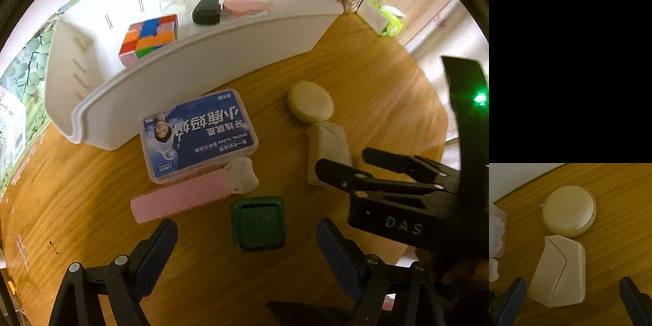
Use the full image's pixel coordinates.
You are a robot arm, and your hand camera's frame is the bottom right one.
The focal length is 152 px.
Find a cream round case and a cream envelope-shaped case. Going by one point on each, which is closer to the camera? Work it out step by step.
Cream round case: pixel (569, 210), depth: about 13.8 cm
Cream envelope-shaped case: pixel (561, 272), depth: about 11.7 cm
Comparison: 11.7 < 13.8
Closer to the camera: cream envelope-shaped case
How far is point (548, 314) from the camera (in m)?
0.14
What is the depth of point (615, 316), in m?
0.12
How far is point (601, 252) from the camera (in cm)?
13.8
